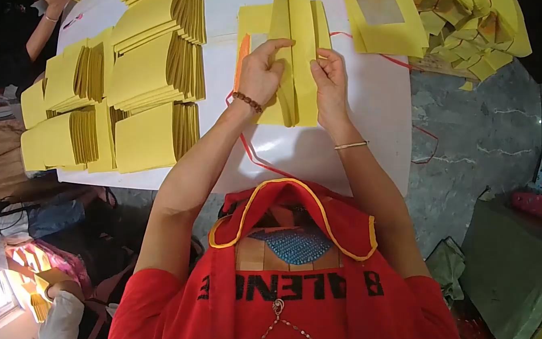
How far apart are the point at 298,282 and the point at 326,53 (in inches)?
13.07

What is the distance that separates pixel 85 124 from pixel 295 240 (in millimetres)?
492

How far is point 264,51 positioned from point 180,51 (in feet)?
0.570

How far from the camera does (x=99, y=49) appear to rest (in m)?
0.403

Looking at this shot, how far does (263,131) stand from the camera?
457mm

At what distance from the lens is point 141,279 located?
0.224 m

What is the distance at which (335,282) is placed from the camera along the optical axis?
206 mm

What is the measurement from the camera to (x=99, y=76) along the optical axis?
0.415 meters

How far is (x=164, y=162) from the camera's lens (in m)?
0.418

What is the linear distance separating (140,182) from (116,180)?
0.074m

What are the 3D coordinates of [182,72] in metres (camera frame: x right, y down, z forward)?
(-0.156, -0.175, 0.398)

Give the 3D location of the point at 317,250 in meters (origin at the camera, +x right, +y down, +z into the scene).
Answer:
(0.048, 0.081, 0.238)

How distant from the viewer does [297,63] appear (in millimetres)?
384

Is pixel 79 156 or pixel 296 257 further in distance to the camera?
pixel 79 156

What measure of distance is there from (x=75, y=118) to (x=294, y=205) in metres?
0.471

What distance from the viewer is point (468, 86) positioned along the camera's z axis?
1072 mm

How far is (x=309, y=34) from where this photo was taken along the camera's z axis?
35.2 centimetres

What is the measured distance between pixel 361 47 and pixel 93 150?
1.939 ft

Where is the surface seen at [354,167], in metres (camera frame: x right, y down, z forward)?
(0.128, -0.003, 0.364)
